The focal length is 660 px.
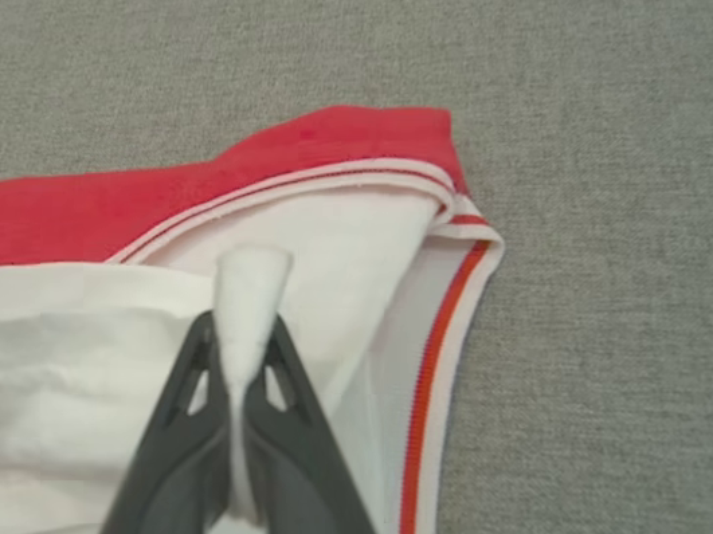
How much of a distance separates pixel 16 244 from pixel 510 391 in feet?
0.49

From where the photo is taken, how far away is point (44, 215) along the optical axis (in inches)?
7.77

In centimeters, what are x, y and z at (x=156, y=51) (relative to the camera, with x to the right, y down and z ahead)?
(-7.4, -8.2, 24.0)

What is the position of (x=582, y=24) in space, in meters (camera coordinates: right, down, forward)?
(0.069, -0.076, 0.225)

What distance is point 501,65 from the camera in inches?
8.62

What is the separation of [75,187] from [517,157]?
135 mm

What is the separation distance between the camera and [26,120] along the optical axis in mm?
228

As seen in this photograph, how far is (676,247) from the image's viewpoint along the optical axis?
0.595ft

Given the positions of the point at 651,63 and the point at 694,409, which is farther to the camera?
the point at 651,63

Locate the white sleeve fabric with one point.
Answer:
[249,285]

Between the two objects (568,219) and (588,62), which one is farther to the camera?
(588,62)

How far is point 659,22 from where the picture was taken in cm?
22.3

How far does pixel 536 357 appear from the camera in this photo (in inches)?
6.66

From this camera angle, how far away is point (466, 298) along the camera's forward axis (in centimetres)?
17.1

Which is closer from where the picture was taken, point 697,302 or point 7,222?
point 697,302

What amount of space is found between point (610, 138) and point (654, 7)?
5.7 centimetres

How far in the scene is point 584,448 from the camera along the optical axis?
0.16 metres

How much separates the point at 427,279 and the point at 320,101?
77 mm
